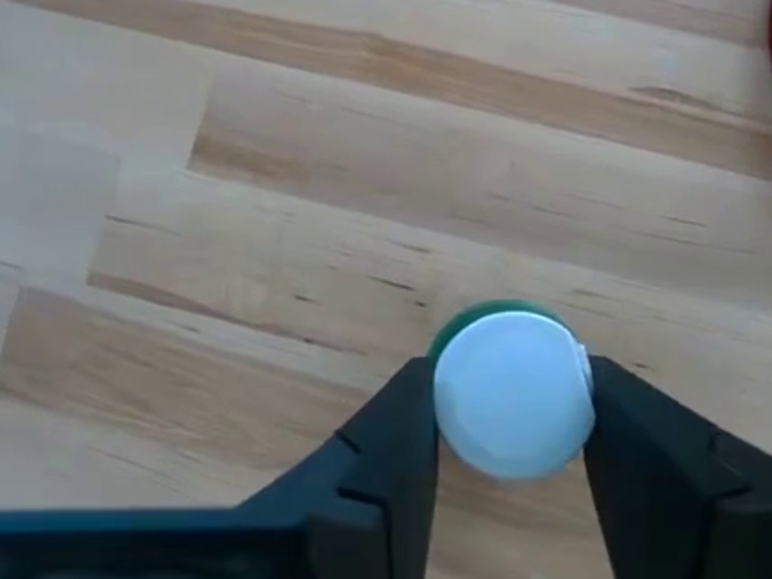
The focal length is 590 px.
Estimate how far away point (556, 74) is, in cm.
20.4
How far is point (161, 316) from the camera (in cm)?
19.9
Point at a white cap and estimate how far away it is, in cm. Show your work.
Pixel: (513, 370)
Opposite edges: (514, 311), (514, 478)
Apparent span = 478 - 311 = 167 px
Physical span ≈ 2.7 cm
Distance = focal length * physical span / apparent span = 590 * 2.7 / 167 = 9.5 cm
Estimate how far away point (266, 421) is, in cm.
19.5
